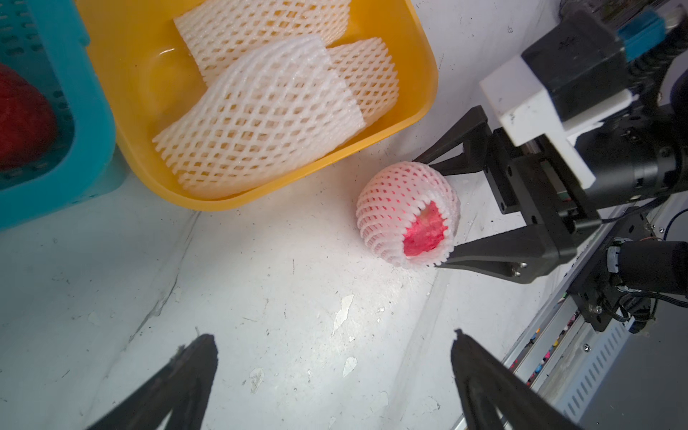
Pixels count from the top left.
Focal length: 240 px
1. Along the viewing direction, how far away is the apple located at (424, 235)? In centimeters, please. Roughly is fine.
19 cm
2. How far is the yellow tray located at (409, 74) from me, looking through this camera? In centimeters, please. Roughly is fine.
23 cm
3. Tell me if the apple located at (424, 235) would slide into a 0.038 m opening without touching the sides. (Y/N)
Y
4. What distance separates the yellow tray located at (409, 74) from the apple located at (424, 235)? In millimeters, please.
147 mm
